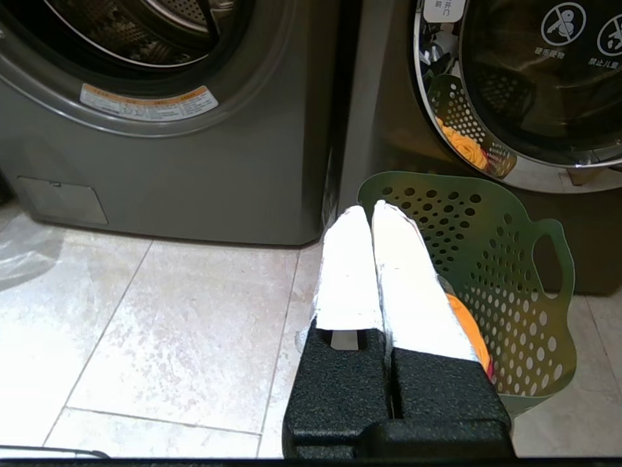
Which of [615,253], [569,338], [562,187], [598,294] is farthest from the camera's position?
[598,294]

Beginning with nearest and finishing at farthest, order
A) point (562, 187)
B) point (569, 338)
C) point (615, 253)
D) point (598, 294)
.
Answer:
point (569, 338), point (562, 187), point (615, 253), point (598, 294)

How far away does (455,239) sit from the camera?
790mm

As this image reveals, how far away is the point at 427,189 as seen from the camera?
2.374 ft

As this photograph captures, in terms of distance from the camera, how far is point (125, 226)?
950 mm

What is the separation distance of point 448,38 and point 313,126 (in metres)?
0.270

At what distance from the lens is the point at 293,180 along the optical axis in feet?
2.725

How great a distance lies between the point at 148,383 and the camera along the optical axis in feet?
2.480

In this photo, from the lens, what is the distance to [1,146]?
0.832 meters

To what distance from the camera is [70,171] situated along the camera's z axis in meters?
0.853

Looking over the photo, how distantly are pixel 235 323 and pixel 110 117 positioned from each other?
448mm

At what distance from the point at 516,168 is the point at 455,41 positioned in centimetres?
24.1

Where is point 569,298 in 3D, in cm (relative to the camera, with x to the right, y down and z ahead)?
(33.6, 8.4, 52.3)

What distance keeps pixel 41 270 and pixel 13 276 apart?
49 mm

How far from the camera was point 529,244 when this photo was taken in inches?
24.83

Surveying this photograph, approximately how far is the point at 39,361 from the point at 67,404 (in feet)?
0.356

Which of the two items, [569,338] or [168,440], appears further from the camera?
[168,440]

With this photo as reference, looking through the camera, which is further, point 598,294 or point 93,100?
point 598,294

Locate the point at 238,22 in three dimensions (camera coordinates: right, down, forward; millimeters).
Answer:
(-110, -326, 657)

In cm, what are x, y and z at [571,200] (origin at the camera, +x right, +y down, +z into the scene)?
(47.1, -5.9, 72.6)

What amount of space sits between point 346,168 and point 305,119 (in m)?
0.124

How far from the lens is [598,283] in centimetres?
88.7

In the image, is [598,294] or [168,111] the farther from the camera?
[598,294]
